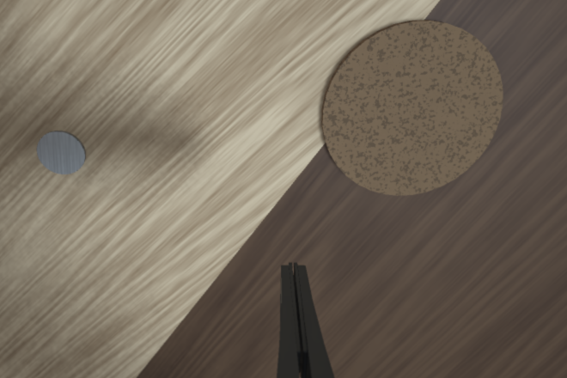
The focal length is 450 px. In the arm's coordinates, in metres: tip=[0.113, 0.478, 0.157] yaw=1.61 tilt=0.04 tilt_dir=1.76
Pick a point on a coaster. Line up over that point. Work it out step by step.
Coaster: pixel (411, 107)
Spot straight below the gripper: (272, 152)
Gap right in the image ≈ 0.070 m
Gap up in the image ≈ 0.026 m
Image right, in the arm's axes = (cos(yaw), sin(yaw)) = (cos(1.61), sin(1.61)) = (-0.039, 0.999)
Image up, in the arm's axes = (-sin(yaw), cos(yaw)) = (-0.999, -0.039)
Move = gap right · image right + gap up · image up = 0.070 · (-0.039, 0.999) + 0.026 · (-0.999, -0.039) = (-0.029, 0.069) m
New position = tip + move = (0.113, 0.478) + (-0.029, 0.069) = (0.084, 0.547) m
Length of the move = √((-0.029)² + 0.069²) = 0.075 m
Lined up to begin with (within 0.02 m)? 0.075 ≥ 0.02, so no
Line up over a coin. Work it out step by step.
Coin: pixel (61, 152)
Spot straight below the gripper: (272, 152)
Gap right in the image ≈ -0.109 m
Gap up in the image ≈ 0.002 m
Image right, in the arm's axes = (cos(yaw), sin(yaw)) = (cos(1.61), sin(1.61)) = (-0.039, 0.999)
Image up, in the arm's axes = (-sin(yaw), cos(yaw)) = (-0.999, -0.039)
Move = gap right · image right + gap up · image up = -0.109 · (-0.039, 0.999) + 0.002 · (-0.999, -0.039) = (0.002, -0.109) m
New position = tip + move = (0.113, 0.478) + (0.002, -0.109) = (0.115, 0.369) m
Length of the move = √(0.002² + (-0.109)²) = 0.109 m
Lined up to begin with (within 0.02 m)? 0.109 ≥ 0.02, so no
